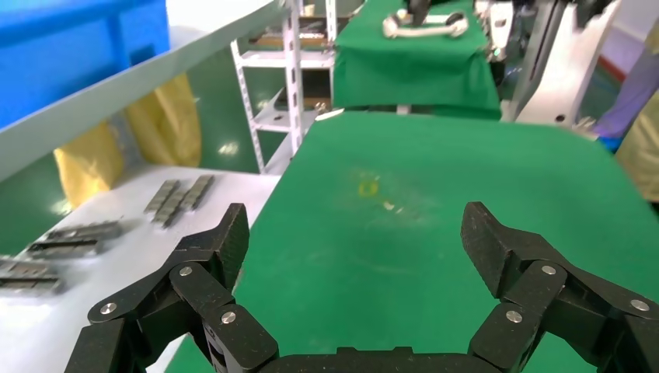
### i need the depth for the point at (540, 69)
Somewhere near 149.4 cm.

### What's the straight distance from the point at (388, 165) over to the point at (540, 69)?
About 130.9 cm apart.

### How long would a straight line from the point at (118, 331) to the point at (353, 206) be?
They're about 45.5 cm apart.

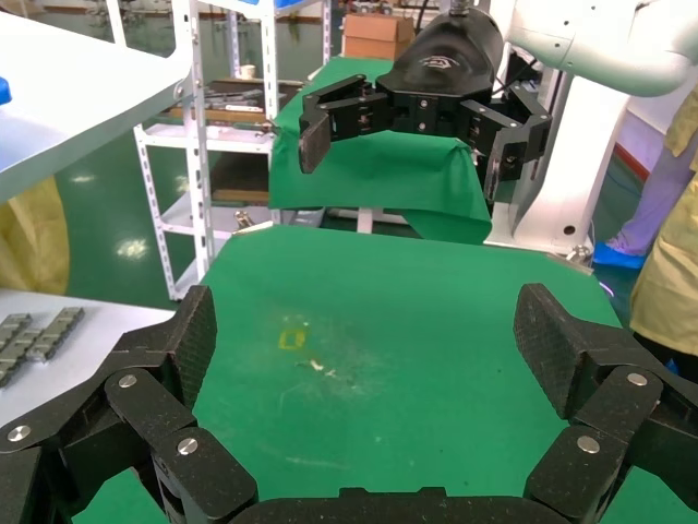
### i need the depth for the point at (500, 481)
Somewhere near 43.8 cm.

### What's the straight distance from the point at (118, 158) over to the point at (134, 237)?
About 94.7 cm apart.

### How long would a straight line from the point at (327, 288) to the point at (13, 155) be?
They're about 40.8 cm apart.

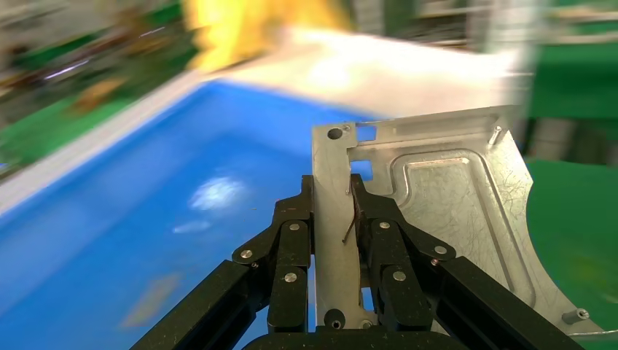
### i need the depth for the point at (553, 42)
Somewhere near 112.1 cm.

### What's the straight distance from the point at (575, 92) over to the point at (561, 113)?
About 8.2 cm apart.

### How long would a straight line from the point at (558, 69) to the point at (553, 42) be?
They're about 13.0 cm apart.

